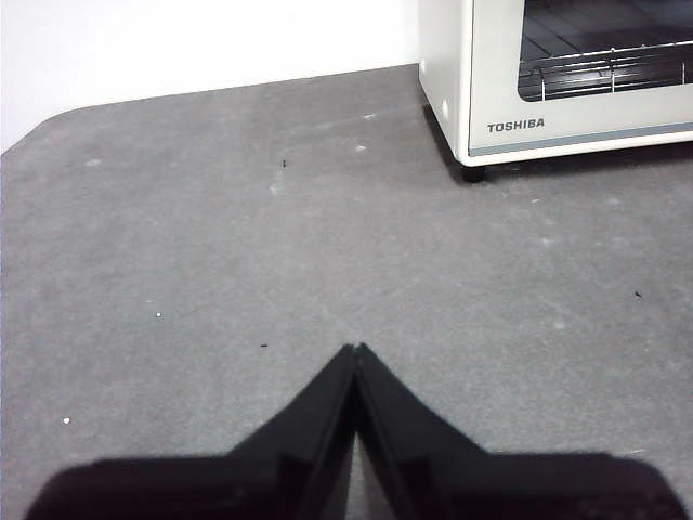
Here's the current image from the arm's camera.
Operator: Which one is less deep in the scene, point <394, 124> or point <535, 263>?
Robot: point <535, 263>
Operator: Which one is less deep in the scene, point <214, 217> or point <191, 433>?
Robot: point <191, 433>
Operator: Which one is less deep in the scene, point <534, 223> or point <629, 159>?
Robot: point <534, 223>
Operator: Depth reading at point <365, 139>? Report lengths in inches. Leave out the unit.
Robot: 19.5
